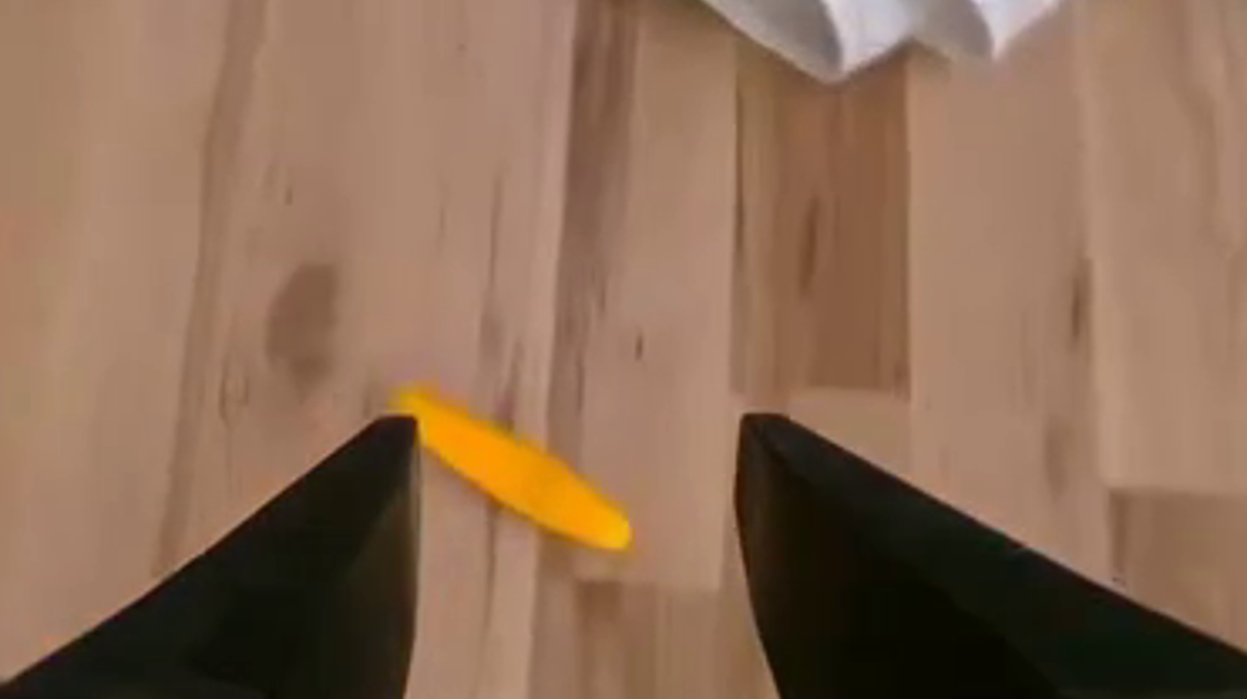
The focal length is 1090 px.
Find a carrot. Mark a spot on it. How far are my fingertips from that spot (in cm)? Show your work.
Where the fingertips would meet: at (595, 457), depth ≈ 10.9 cm
Carrot: at (519, 478), depth ≈ 26.0 cm
Ahead = object depth - fingertip depth = 26.0 - 10.9 = 15.1 cm
Right of the fingertips ≈ -0.4 cm
Down from the fingertips ≈ 3.1 cm
Distance = √(ahead² + right² + down²) = √(15.1² + (-0.4)² + 3.1²) = 15.4 cm
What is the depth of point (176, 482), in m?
0.279
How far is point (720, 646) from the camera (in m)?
0.256
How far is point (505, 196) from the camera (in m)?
0.290
